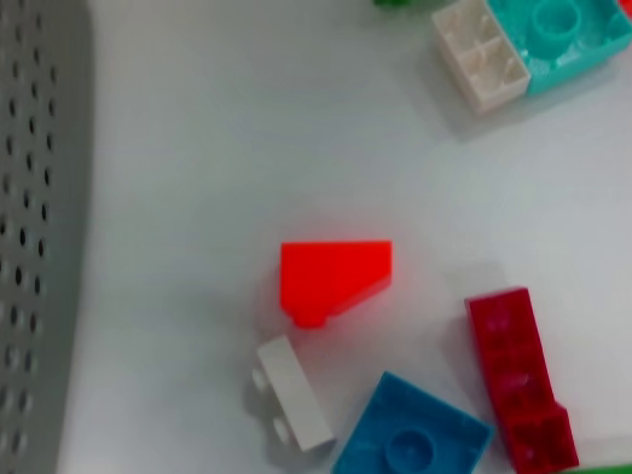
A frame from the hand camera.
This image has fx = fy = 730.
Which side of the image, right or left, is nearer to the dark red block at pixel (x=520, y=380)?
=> right
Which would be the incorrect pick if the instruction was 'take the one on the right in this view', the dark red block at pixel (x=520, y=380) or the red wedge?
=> the red wedge
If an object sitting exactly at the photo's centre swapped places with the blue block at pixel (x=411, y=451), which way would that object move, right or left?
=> right
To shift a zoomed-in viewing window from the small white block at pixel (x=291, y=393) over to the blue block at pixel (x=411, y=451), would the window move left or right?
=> right
